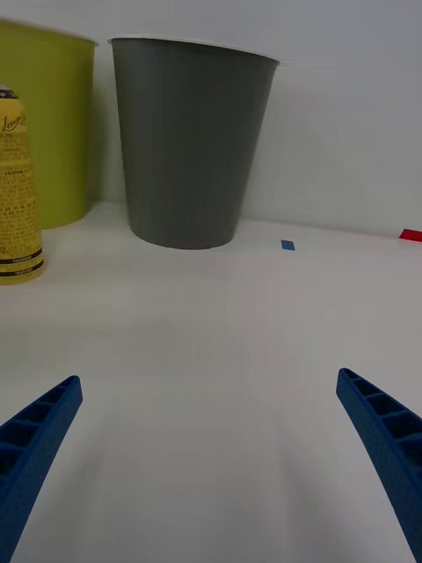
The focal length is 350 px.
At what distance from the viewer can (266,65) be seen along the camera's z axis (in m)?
0.37

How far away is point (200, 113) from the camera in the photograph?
0.37m

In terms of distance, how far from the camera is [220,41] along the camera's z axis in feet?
1.61

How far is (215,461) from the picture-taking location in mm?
198

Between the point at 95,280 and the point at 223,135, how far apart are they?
21.5 cm

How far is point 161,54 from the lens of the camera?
339 millimetres

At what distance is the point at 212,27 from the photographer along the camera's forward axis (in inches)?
19.04

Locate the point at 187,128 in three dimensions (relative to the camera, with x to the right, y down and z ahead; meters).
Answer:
(-0.024, -0.169, 0.378)

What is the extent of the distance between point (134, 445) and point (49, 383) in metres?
0.08

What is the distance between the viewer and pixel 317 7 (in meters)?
0.47

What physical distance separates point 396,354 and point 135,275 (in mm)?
270

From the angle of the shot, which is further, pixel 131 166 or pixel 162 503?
pixel 131 166

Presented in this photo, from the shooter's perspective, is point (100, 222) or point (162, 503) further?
point (100, 222)

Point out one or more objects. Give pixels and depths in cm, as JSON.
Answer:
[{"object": "gray bin", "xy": [188, 145], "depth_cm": 38.9}, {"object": "light green bin", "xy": [48, 124], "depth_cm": 40.7}]

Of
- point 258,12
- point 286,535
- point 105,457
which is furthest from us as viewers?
point 258,12

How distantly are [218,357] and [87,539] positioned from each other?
0.488ft

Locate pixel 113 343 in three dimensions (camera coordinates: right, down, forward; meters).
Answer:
(-0.077, 0.049, 0.278)

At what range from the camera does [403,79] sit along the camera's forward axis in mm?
500
